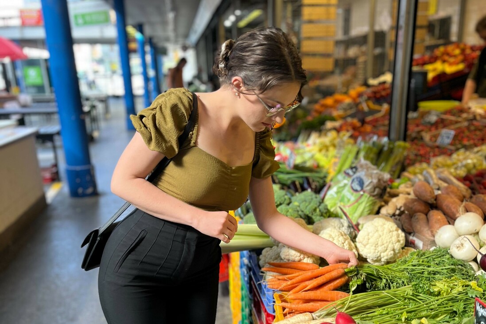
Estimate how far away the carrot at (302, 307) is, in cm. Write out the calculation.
Edge pixels: (279, 305), (330, 303)
Actual size: about 20.4 cm
Size in the image = sqrt((330 - 279)^2 + (305 - 303)^2) = 51 px
Focal length: about 350 px
Distance = focal length * actual size / size in the image = 350 * 20.4 / 51 = 140.0 cm
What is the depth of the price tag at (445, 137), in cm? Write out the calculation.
Edge pixels: (449, 129), (442, 146)
Actual size: about 19.1 cm
Size in the image = sqrt((449 - 442)^2 + (146 - 129)^2) = 18 px
Distance = focal length * actual size / size in the image = 350 * 19.1 / 18 = 371.4 cm
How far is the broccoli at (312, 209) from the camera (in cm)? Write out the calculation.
Edge pixels: (299, 193), (322, 219)
Actual size: about 22.0 cm
Size in the image = sqrt((322 - 299)^2 + (219 - 193)^2) = 35 px
Distance = focal length * actual size / size in the image = 350 * 22.0 / 35 = 220.0 cm
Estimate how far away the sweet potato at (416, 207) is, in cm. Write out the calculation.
Edge pixels: (403, 206), (430, 206)
Actual size: about 16.0 cm
Size in the image = 430 - 403 = 27 px
Distance = focal length * actual size / size in the image = 350 * 16.0 / 27 = 207.4 cm
